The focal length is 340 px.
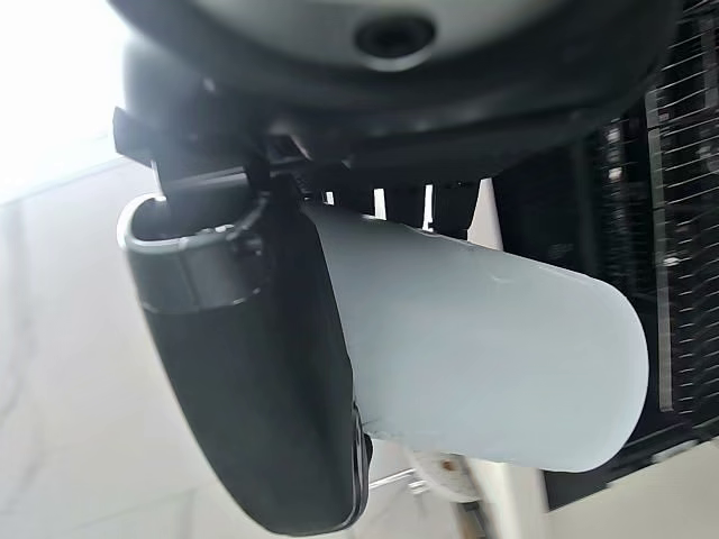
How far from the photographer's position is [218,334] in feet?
0.199

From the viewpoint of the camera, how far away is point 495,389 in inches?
4.13

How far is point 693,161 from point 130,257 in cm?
50.5

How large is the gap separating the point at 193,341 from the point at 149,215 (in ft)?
0.080

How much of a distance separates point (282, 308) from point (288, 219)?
17 mm

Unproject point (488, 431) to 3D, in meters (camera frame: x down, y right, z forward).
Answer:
(0.048, 0.041, 0.108)

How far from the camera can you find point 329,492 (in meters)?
0.083

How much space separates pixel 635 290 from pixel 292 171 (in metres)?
0.455

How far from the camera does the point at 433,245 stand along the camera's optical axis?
10.6 cm

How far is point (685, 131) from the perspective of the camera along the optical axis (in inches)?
13.54

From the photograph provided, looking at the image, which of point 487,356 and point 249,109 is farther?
point 487,356

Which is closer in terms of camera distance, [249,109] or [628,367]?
[249,109]

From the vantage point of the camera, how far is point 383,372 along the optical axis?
9.6 cm

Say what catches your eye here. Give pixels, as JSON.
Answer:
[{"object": "pale grey mug", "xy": [483, 349]}]

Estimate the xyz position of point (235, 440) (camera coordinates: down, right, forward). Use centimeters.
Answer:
(3.4, -2.6, 7.1)

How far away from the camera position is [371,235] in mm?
103

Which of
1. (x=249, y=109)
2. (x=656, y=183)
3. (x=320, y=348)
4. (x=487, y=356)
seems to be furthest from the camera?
(x=656, y=183)

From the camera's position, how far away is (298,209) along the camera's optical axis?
6.9 cm
